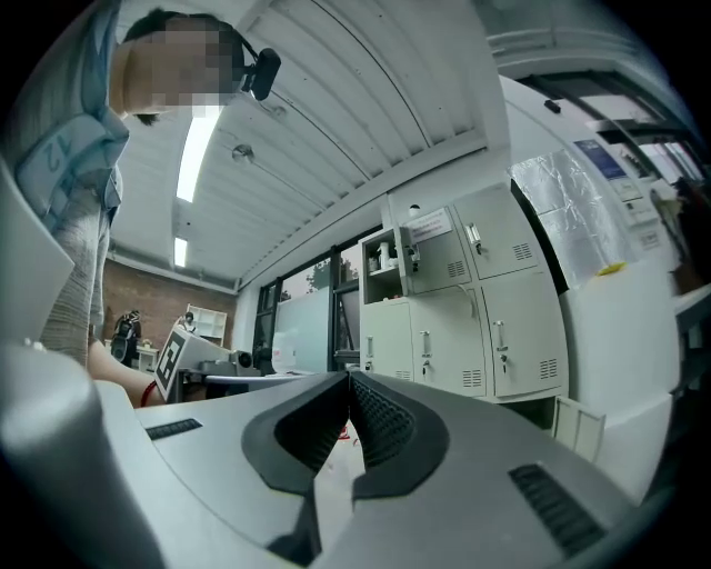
What is the distance between the camera and pixel column 331, row 359 in m? Roughly is fine. Leave out the unit.
=> 1.9
What is the distance between the camera and pixel column 329, row 181 in m? Roughly is fine. Leave out the unit.
=> 1.7
What is the distance between the camera and pixel column 260, row 291 in m? Roughly is fine. Leave out the unit.
=> 3.9
What is the distance between the camera and pixel column 338, row 163 in m? Roughly is fine. Leave out the unit.
=> 1.5
What is the distance between the camera and pixel column 321, row 263 in m? Roughly is fine. Leave out the unit.
=> 2.6
What is the distance between the camera and pixel column 268, row 346 in m? Roughly is fine. Leave out the unit.
=> 3.0
